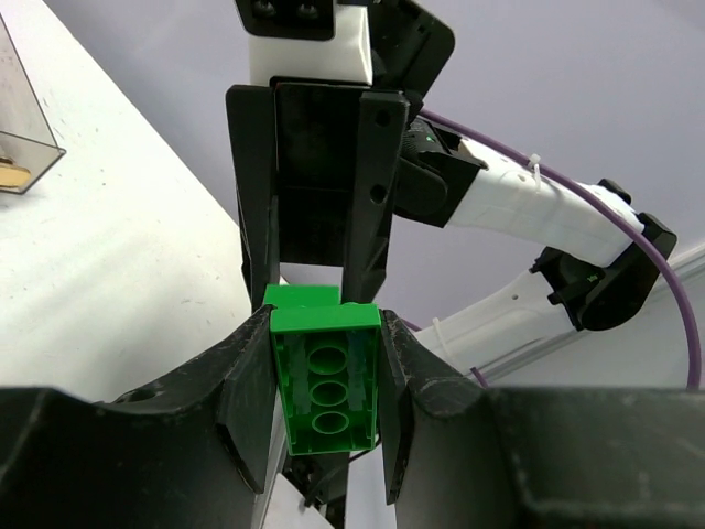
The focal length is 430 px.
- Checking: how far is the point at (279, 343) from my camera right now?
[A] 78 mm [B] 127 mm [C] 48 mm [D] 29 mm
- [B] 127 mm
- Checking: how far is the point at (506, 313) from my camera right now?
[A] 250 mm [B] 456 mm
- [B] 456 mm
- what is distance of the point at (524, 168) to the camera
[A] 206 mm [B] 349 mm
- [B] 349 mm
